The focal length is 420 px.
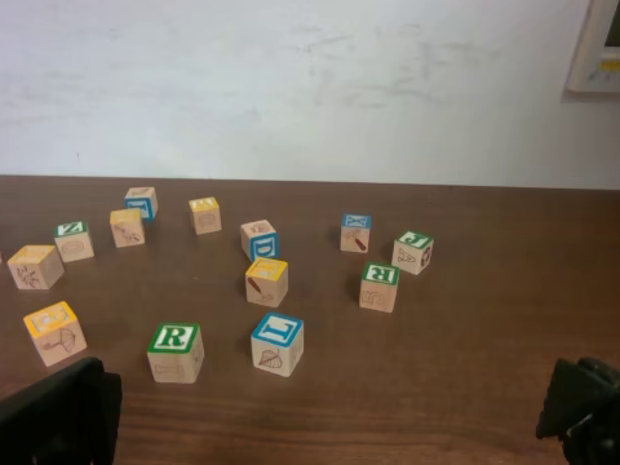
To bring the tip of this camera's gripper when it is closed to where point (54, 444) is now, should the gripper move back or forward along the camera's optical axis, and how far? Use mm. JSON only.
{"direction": "back", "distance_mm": 20}

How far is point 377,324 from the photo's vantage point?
0.371 m

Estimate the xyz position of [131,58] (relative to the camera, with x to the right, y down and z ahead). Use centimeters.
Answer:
(-24.0, -23.3, 56.0)

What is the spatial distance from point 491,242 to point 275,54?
1.200ft

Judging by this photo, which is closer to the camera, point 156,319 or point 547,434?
point 547,434

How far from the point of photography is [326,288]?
16.37 inches

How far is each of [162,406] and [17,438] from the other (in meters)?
0.253

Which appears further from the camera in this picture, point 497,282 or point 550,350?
point 497,282

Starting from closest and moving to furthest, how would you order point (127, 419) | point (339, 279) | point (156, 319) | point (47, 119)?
point (127, 419), point (156, 319), point (339, 279), point (47, 119)

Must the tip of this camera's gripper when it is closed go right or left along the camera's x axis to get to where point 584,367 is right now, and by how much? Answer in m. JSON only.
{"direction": "right", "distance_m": 0.055}

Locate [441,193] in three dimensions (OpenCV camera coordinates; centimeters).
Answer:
(19.5, -5.8, 62.0)

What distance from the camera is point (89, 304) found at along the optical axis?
38.7 centimetres

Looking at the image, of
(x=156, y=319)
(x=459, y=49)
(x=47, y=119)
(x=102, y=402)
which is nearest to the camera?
(x=102, y=402)

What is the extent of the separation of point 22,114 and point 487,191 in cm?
69.0

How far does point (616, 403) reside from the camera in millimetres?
72

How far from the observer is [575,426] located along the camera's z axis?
0.274ft

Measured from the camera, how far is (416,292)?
41.2 centimetres

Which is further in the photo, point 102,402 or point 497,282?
point 497,282

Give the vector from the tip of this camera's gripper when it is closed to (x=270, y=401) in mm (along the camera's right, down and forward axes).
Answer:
(-29, 86, 205)

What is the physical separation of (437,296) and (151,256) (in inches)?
12.00

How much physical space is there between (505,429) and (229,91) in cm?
50.7

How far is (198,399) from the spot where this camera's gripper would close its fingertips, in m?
0.235

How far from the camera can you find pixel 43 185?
24.14 inches

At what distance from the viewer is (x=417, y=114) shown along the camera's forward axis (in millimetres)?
593

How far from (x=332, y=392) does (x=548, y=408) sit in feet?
0.754

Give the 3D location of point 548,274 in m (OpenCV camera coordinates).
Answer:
(0.255, 0.045, 0.443)

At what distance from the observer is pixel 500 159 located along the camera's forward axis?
2.051 ft
